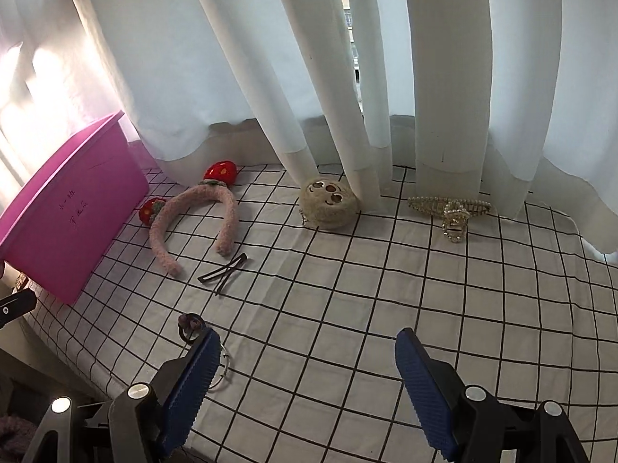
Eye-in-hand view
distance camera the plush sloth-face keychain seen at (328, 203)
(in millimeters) 338 millimeters.
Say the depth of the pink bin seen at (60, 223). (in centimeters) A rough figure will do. 34 centimeters.
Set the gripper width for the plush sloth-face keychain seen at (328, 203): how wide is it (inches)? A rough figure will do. 3 inches.
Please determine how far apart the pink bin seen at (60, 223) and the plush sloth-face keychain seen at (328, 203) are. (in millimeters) 420 millimeters.
